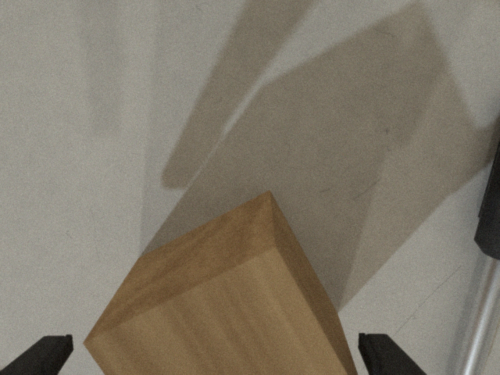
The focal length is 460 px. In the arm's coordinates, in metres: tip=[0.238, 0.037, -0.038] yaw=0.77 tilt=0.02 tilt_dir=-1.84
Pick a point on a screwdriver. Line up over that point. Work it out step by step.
Screwdriver: at (488, 283)
Where the gripper would land: (224, 287)
Offset right in the picture ≈ 0.088 m
Offset up in the picture ≈ 0.008 m
Picture right, in the arm's axes = (cos(yaw), sin(yaw)) = (cos(0.77), sin(0.77)) = (0.718, 0.696)
Picture up, in the arm's axes = (-sin(yaw), cos(yaw)) = (-0.696, 0.718)
Move = offset right × picture right + offset up × picture up = 0.088 × (0.718, 0.696) + 0.008 × (-0.696, 0.718) = (0.058, 0.067) m
Goal = tip + move = (0.238, 0.037) + (0.058, 0.067) = (0.296, 0.104) m
Distance to move = √(0.058² + 0.067²) = 0.089 m
Already lined up (within 0.02 m)? 0.089 ≥ 0.02, so no
